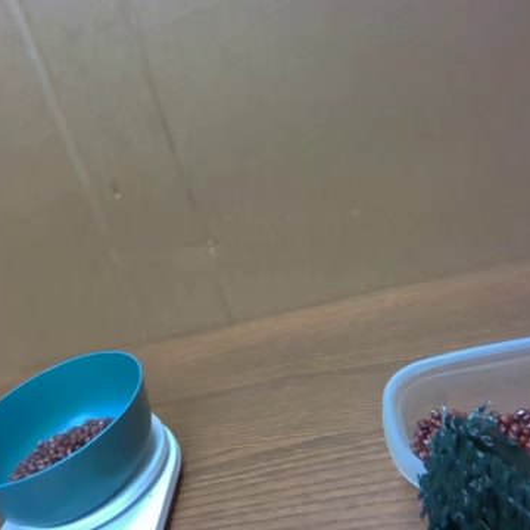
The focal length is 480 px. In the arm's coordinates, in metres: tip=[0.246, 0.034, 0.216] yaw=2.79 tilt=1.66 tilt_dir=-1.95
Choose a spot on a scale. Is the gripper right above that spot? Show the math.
Scale: at (137, 508)
Where the gripper would land: below the image
Offset right in the image ≈ -0.130 m
Offset up in the image ≈ 0.211 m
Image right, in the arm's axes = (cos(yaw), sin(yaw)) = (cos(2.79), sin(2.79)) = (-0.939, 0.344)
Image up, in the arm's axes = (-sin(yaw), cos(yaw)) = (-0.344, -0.939)
Move = offset right × image right + offset up × image up = -0.130 × (-0.939, 0.344) + 0.211 × (-0.344, -0.939) = (0.049, -0.243) m
New position = tip + move = (0.246, 0.034) + (0.049, -0.243) = (0.295, -0.209) m
Length of the move = √(0.049² + (-0.243)²) = 0.248 m
Lined up (within 0.02 m)? 0.248 ≥ 0.02, so no
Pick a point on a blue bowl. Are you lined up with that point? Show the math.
Blue bowl: at (92, 389)
Where the gripper would land: below the image
Offset right in the image ≈ -0.178 m
Offset up in the image ≈ 0.330 m
Image right, in the arm's axes = (cos(yaw), sin(yaw)) = (cos(2.79), sin(2.79)) = (-0.939, 0.344)
Image up, in the arm's axes = (-sin(yaw), cos(yaw)) = (-0.344, -0.939)
Move = offset right × image right + offset up × image up = -0.178 × (-0.939, 0.344) + 0.330 × (-0.344, -0.939) = (0.054, -0.371) m
New position = tip + move = (0.246, 0.034) + (0.054, -0.371) = (0.300, -0.337) m
Length of the move = √(0.054² + (-0.371)²) = 0.375 m
Lined up (within 0.02 m)? 0.375 ≥ 0.02, so no
